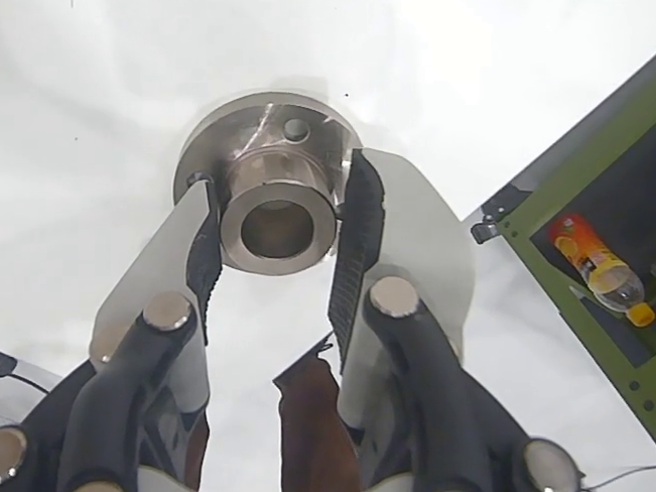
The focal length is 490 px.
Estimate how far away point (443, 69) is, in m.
0.127
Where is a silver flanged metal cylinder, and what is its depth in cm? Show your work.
Position in the image: (275, 154)
Edges: (240, 268), (283, 93)
Apparent size = sqrt((283 - 240)^2 + (268 - 93)^2) = 180 px
Real size ≈ 4.6 cm
Depth = focal length * real size / apparent size = 490 * 4.6 / 180 = 12.5 cm
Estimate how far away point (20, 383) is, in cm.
98.9
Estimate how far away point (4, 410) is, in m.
1.032
